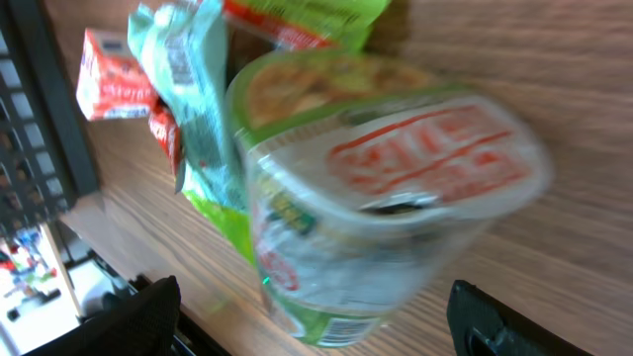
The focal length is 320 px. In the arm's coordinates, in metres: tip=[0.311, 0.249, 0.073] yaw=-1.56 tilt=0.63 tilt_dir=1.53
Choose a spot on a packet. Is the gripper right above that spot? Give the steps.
Packet: pixel (117, 94)
Going straight down, the gripper lands at: (318, 289)
Error right in the image ≈ -0.218 m
Error up in the image ≈ 0.034 m
Image right, in the arm's axes = (cos(yaw), sin(yaw)) = (cos(-1.56), sin(-1.56)) = (0.011, -1.000)
Image up, in the arm's axes = (-sin(yaw), cos(yaw)) = (1.000, 0.011)
Move = error right · image right + error up · image up = -0.218 · (0.011, -1.000) + 0.034 · (1.000, 0.011) = (0.032, 0.218) m
Goal = tip + move = (0.311, 0.249) + (0.032, 0.218) = (0.343, 0.467) m
Length of the move = √(0.032² + 0.218²) = 0.220 m
Lined up (within 0.02 m)? 0.220 ≥ 0.02, so no
